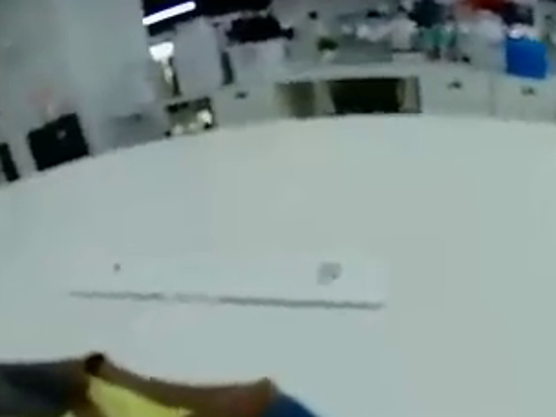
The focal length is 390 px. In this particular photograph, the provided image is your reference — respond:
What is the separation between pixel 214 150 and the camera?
73.0 centimetres

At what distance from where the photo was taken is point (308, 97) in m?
2.603

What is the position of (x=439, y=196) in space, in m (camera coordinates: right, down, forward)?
(0.170, -0.018, 0.383)

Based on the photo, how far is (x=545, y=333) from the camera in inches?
7.32

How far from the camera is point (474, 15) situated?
186.24 inches

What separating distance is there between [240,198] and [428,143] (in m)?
0.318

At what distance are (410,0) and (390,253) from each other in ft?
20.195

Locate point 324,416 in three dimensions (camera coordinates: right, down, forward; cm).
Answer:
(2.4, 10.2, 16.9)

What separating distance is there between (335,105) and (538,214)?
2.802m

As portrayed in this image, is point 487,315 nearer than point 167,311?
Yes

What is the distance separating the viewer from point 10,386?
18.1 centimetres

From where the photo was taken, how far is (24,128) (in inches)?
96.80

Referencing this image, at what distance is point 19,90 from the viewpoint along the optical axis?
7.677 feet

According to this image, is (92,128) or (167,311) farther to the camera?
(92,128)

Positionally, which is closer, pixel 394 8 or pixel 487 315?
pixel 487 315

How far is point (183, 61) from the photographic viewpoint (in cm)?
218.9

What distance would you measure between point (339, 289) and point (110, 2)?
3.180m

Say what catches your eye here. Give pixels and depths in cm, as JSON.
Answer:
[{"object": "power strip", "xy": [229, 280], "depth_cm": 29.7}]
